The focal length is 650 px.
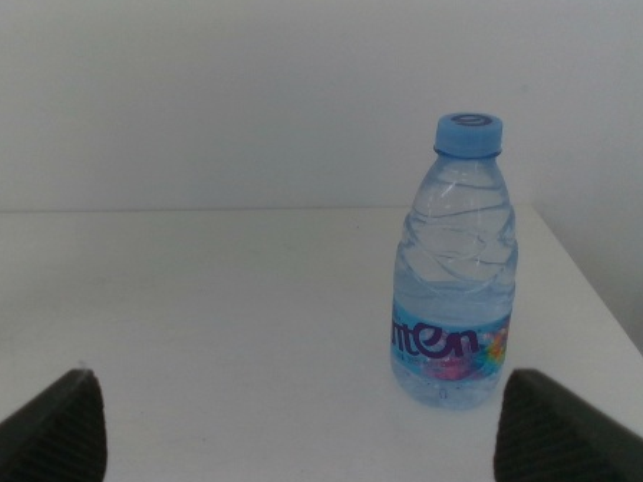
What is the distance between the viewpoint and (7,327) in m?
0.45

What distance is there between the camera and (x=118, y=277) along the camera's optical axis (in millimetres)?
516

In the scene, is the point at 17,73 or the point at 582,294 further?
the point at 17,73

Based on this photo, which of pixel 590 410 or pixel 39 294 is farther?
pixel 39 294

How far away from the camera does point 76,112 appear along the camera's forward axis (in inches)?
23.20

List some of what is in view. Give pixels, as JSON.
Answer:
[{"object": "water bottle", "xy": [455, 263]}]

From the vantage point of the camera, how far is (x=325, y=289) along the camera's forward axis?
508 mm

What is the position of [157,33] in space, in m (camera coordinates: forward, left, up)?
(0.559, 0.143, 0.181)

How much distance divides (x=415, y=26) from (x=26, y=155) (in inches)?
14.95

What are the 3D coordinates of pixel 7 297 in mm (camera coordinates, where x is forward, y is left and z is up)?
(486, 242, -44)

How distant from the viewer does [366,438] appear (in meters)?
0.37

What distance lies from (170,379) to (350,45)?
0.33 meters

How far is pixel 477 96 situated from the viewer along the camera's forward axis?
59.7 cm

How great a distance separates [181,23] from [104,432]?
1.645ft

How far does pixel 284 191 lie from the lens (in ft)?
2.09

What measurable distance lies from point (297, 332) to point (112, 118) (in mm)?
288

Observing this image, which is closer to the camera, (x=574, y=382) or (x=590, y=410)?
(x=590, y=410)

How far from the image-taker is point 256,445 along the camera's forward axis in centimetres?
35.8
